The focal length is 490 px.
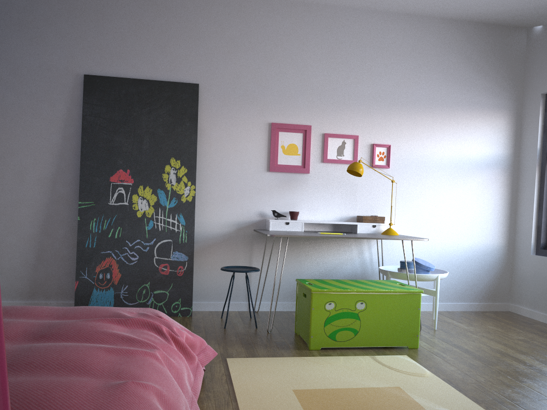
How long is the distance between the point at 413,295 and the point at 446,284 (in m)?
1.59

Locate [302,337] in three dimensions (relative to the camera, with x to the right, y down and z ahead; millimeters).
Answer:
(209, 963, 3507)

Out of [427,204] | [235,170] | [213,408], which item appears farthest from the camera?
[427,204]

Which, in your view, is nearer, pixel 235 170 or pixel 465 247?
pixel 235 170

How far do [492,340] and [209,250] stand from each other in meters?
2.44

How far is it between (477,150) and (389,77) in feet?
3.77

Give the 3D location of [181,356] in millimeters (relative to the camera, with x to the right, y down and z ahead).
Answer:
(-376, 615, 1966)

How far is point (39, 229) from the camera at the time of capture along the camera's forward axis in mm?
4148

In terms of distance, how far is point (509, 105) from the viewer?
16.1ft

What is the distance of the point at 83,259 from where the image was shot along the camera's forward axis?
4.03 m

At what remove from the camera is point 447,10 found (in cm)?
439

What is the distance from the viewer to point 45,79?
416 centimetres

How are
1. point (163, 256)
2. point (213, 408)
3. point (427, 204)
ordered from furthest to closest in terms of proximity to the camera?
point (427, 204), point (163, 256), point (213, 408)

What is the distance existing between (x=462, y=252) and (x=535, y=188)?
90 cm

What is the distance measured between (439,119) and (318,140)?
48.4 inches

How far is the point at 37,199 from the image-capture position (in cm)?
415

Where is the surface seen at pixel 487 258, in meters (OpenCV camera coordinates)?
(2.14, 0.53, 4.88)

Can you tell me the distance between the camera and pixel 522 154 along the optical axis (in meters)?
4.89

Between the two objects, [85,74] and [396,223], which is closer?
[85,74]

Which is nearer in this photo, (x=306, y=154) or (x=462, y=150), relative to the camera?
(x=306, y=154)

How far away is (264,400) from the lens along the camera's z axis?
7.78ft

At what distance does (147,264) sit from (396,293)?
2066 millimetres

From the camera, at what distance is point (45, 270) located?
13.6 feet
